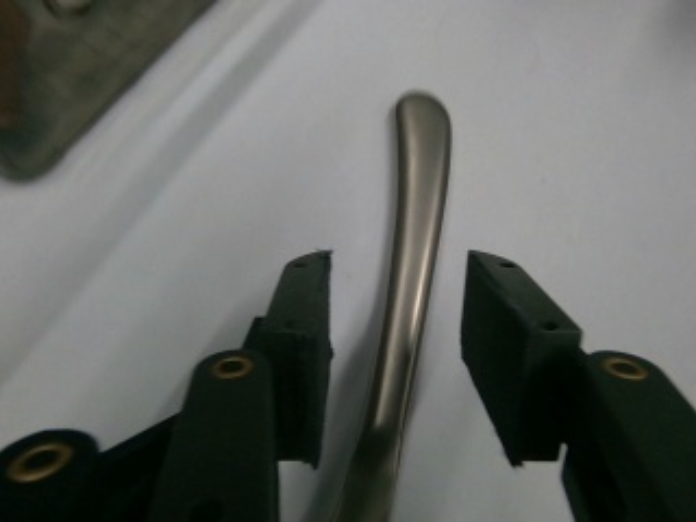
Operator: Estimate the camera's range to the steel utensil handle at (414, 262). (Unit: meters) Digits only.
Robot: 0.138
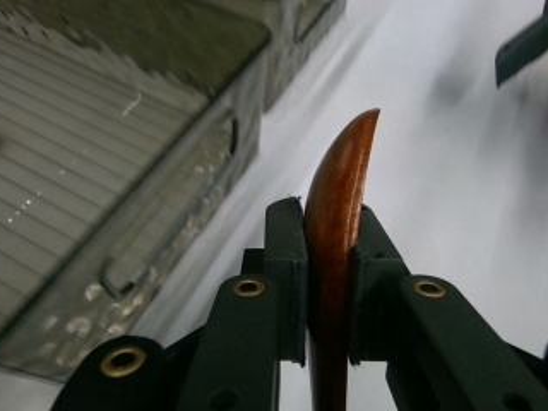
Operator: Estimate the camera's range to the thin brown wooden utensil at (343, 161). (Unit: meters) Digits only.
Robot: 0.084
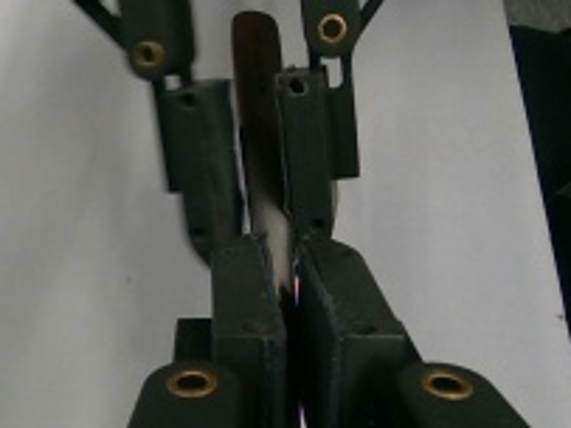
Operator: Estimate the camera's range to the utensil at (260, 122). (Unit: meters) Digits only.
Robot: 0.128
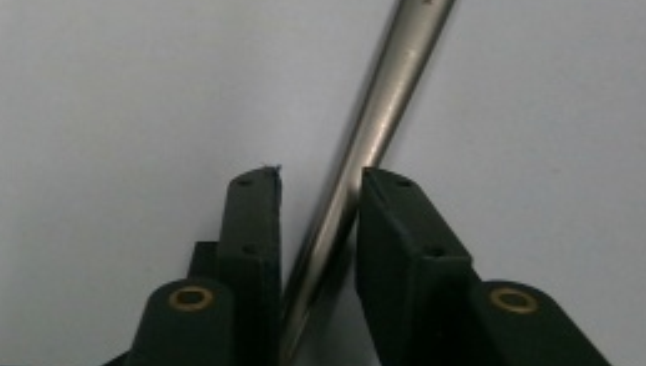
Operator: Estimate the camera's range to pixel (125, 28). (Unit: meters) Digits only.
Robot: 0.127
